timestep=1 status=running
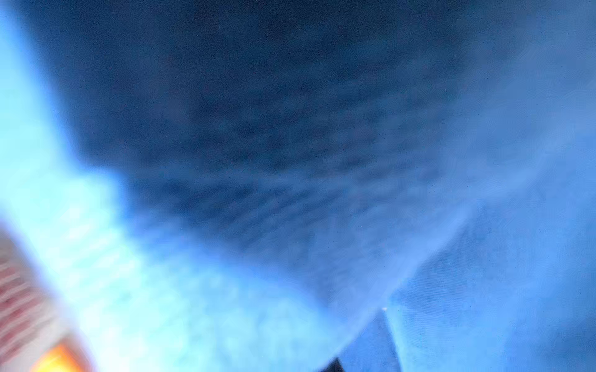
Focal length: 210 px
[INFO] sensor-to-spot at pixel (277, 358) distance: 6.4 cm.
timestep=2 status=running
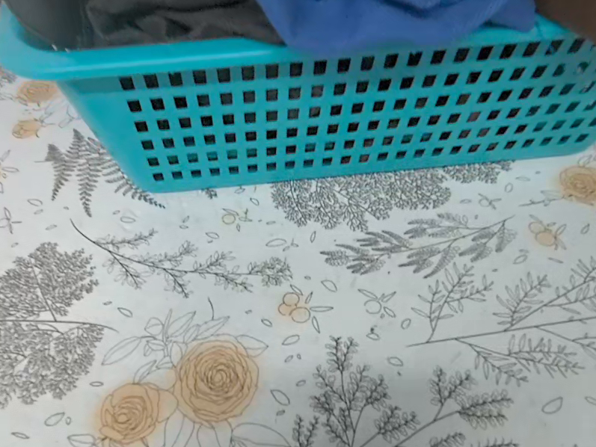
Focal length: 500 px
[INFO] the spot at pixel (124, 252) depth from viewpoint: 27.5 cm.
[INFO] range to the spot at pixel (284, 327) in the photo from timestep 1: 6.1 cm.
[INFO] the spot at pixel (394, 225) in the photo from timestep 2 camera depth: 29.3 cm.
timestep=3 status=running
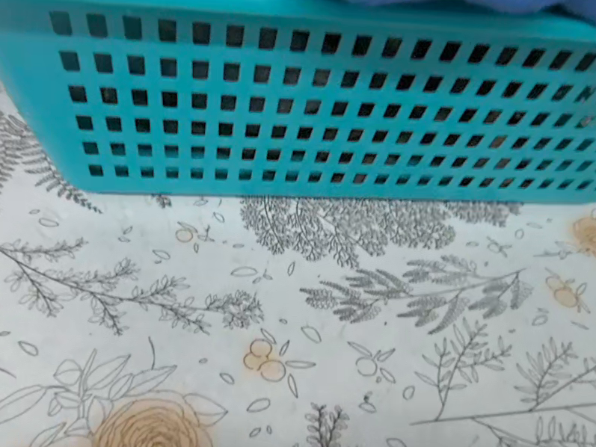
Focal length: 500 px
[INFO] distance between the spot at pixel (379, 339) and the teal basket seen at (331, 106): 8.9 cm.
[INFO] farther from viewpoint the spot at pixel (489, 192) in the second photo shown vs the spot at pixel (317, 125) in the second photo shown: The spot at pixel (489, 192) in the second photo shown.
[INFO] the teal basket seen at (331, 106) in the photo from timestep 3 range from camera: 19.9 cm.
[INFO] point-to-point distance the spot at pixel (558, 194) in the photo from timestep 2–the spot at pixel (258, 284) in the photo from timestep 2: 18.6 cm.
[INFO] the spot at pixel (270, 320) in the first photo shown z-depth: 5.8 cm.
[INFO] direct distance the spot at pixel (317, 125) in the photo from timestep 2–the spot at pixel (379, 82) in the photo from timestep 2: 3.6 cm.
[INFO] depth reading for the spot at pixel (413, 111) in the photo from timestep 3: 21.4 cm.
